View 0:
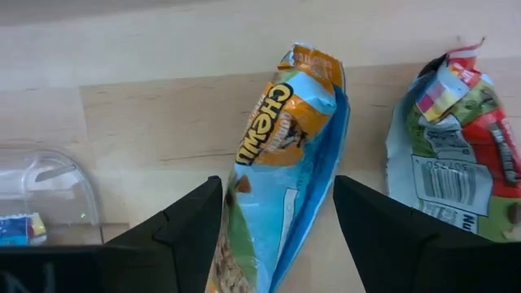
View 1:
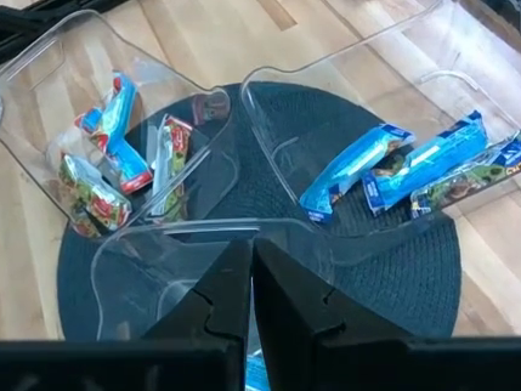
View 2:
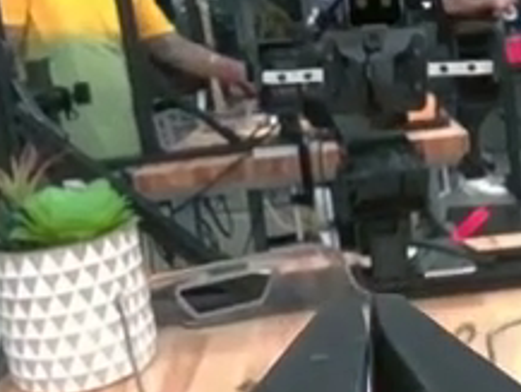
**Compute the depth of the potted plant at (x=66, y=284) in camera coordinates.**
63.7 centimeters

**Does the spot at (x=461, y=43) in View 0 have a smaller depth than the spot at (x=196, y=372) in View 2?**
Yes

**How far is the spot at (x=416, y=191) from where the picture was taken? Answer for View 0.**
10.4 centimeters

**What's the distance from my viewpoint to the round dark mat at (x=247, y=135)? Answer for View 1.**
43.2 centimeters

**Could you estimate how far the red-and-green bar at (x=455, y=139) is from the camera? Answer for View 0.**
8.4 centimeters

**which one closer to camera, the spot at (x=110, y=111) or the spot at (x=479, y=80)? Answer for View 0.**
The spot at (x=479, y=80)

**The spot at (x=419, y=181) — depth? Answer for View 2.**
74.3 centimeters

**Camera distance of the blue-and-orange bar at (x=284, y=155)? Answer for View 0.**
9.7 centimeters

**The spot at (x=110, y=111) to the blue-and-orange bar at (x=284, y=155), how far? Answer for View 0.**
9.1 centimeters

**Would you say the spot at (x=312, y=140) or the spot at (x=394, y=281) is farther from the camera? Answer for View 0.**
The spot at (x=312, y=140)

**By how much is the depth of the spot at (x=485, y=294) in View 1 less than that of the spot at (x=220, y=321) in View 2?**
43.2 centimeters

